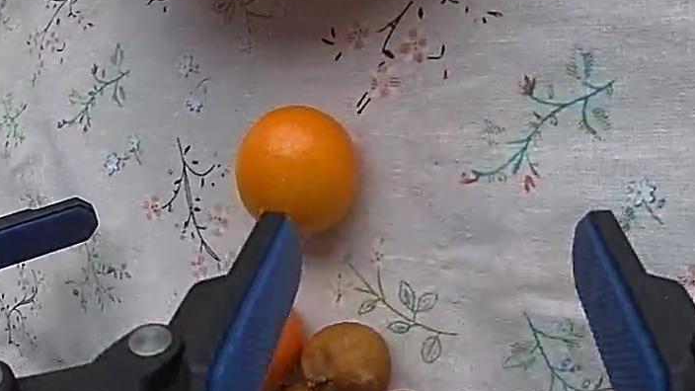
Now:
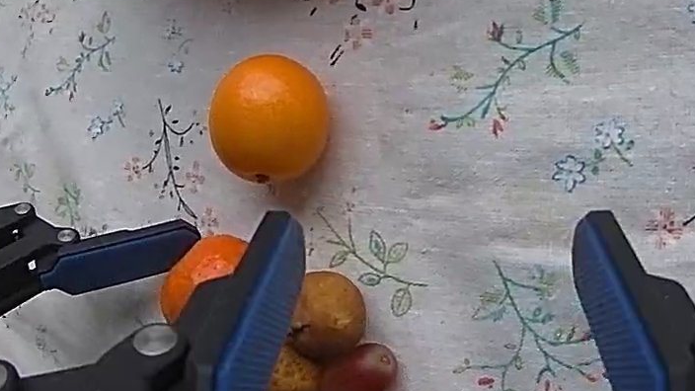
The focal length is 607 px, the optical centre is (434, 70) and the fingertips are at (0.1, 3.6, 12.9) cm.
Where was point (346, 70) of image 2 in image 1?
[373, 119]
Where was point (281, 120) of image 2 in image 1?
[309, 173]
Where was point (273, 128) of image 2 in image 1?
[301, 181]
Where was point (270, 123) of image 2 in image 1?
[297, 176]
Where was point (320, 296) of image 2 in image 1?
[346, 350]
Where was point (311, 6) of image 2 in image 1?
[336, 51]
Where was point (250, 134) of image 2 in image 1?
[277, 186]
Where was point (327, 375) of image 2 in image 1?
out of view
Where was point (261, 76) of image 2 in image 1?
[288, 129]
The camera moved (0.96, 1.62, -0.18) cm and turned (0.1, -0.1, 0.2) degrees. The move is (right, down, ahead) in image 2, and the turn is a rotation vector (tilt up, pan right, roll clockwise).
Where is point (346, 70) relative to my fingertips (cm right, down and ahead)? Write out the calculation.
In image 1: (373, 119)
Lens distortion: small
Corrected for the turn = (373, 119) rotated by (-0.1, 0.1, -0.2) degrees = (374, 120)
Disparity in y = 120 - 70 = 50 px
Pixels from centre = 120 - 70 = 50 px
Depth = (focal length · move down - pixels from centre · move ahead) / disparity = (607 · 1.62 - 50 · (-0.18)) / 50 = (983.34 - (-9)) / 50 = 992.34 / 50 = 19.8 cm
Right of the camera = (x - centre x) · depth / focal length = (346 - 434) · 19.8 / 607 = -2.9 cm
Down from the camera = (y - centre y) · depth / focal length = (70 - 70) · 19.8 / 607 = 0.0 cm
From the fingertips = (right, down, depth) - fingertips = (-2.9, 0.0, 19.8) - (0.1, 3.6, 12.9) = (-3.0, -3.6, 6.9) cm
Would closing now pinch that exact spot? no
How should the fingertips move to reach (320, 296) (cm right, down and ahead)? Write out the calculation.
In image 1: (346, 350)
Lens distortion: too large to triangulate
Depth by eye ≈ 16.4 cm
Right of the camera ≈ -3.3 cm
Down from the camera ≈ 6.5 cm
From the fingertips = (right, down, depth) - fingertips = (-3.3, 6.5, 16.4) - (0.1, 3.6, 12.9) = (-3.4, 2.9, 3.5) cm
Would closing now pinch that exact spot? no
